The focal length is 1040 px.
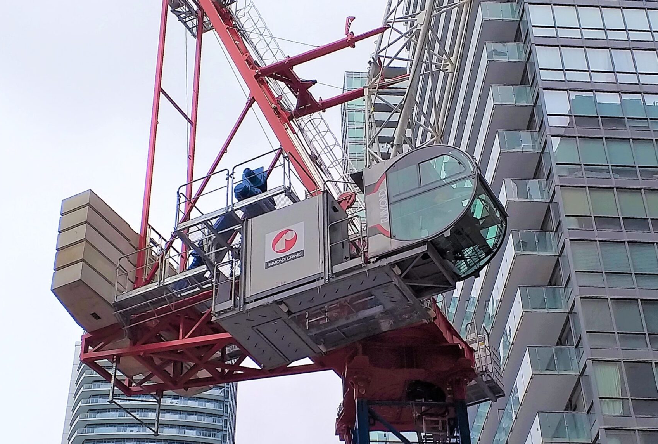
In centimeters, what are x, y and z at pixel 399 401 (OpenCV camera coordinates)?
(201, 509, 2940)

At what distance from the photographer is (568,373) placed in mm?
36937

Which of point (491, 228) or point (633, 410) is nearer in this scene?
point (491, 228)

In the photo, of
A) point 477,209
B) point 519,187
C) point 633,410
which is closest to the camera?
point 477,209

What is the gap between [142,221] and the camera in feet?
108

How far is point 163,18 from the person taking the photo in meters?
38.6

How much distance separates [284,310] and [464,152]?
5913 millimetres

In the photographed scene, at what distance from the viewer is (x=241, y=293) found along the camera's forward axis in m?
25.9

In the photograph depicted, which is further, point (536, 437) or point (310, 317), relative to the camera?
point (536, 437)

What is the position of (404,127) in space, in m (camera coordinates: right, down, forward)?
(2.36, -2.95, 32.25)

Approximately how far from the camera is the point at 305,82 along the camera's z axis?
36.5 m

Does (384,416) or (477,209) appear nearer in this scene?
(477,209)

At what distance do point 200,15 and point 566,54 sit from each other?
15727 millimetres

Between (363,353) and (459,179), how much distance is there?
6654 mm

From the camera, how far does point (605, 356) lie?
36092mm

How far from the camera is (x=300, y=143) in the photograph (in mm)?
35120

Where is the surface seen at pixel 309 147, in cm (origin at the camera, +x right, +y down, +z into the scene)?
(-67, -252, 3524)

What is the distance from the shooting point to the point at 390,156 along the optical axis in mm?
33108

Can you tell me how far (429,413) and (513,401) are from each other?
431 inches

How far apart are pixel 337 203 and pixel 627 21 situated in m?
23.3

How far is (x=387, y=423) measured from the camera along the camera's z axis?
2954 centimetres

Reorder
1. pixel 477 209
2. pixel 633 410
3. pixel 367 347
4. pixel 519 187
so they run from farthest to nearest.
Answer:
pixel 519 187, pixel 633 410, pixel 367 347, pixel 477 209

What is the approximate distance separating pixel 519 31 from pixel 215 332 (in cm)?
2290
